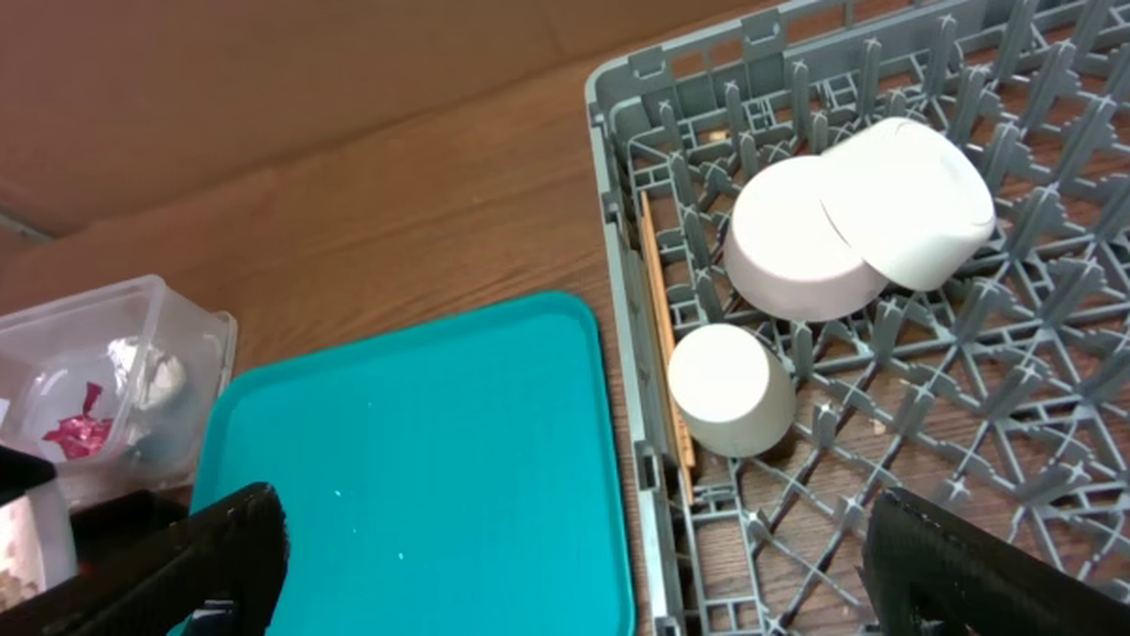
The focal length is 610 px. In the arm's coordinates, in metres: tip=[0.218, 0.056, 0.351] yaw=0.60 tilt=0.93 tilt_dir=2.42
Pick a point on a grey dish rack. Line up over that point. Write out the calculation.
Grey dish rack: at (989, 399)
Spot straight below the gripper: (746, 579)
Gap right in the picture ~ 0.160 m
Gap up in the picture ~ 0.099 m
Picture right, in the arm's axes = (cos(yaw), sin(yaw)) = (cos(0.60), sin(0.60)) = (0.825, 0.565)
Picture up, in the arm's axes = (-sin(yaw), cos(yaw)) = (-0.565, 0.825)
Move = gap right * picture right + gap up * picture up = 0.160 * (0.825, 0.565) + 0.099 * (-0.565, 0.825) = (0.076, 0.172) m
New position = tip + move = (0.218, 0.056) + (0.076, 0.172) = (0.294, 0.228) m
Distance to move = sqrt(0.076**2 + 0.172**2) = 0.188 m
Lined up already (within 0.02 m)? 0.188 >= 0.02, so no
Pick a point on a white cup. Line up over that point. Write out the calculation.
White cup: at (726, 375)
Spot straight below the gripper: (746, 579)
Gap right in the picture ~ 0.009 m (measured parallel to the ground, though from here the point appears left of the landing spot)
Gap up in the picture ~ 0.100 m
Picture right, in the arm's axes = (cos(yaw), sin(yaw)) = (cos(0.60), sin(0.60)) = (0.825, 0.565)
Picture up, in the arm's axes = (-sin(yaw), cos(yaw)) = (-0.565, 0.825)
Move = gap right * picture right + gap up * picture up = 0.009 * (0.825, 0.565) + 0.100 * (-0.565, 0.825) = (-0.049, 0.088) m
New position = tip + move = (0.218, 0.056) + (-0.049, 0.088) = (0.169, 0.144) m
Distance to move = sqrt((-0.049)**2 + 0.088**2) = 0.101 m
Lined up already (within 0.02 m)? 0.101 >= 0.02, so no
